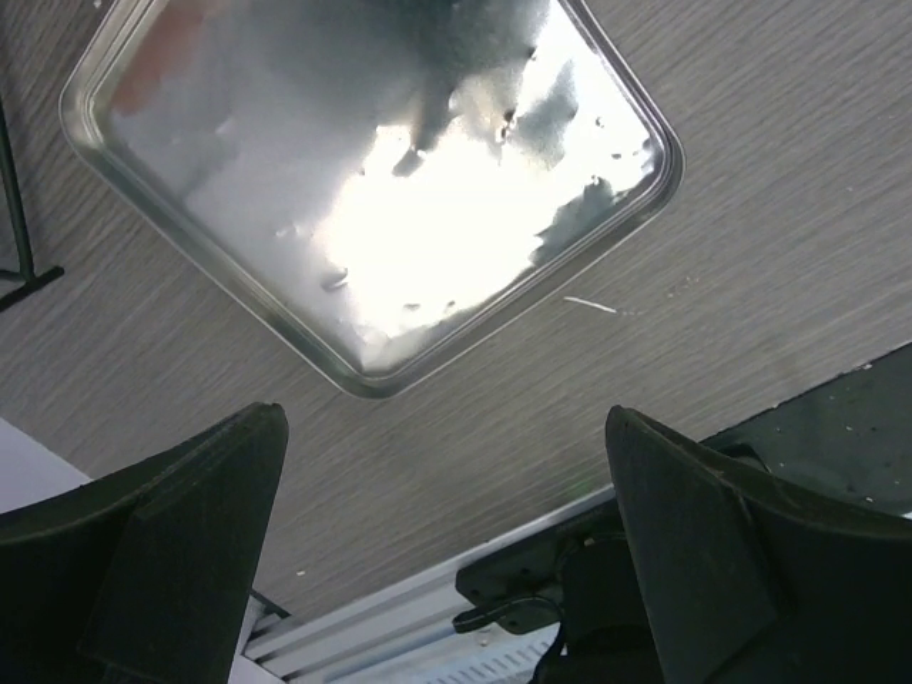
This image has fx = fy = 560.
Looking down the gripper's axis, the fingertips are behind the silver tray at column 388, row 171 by 12 cm.
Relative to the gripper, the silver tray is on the left.
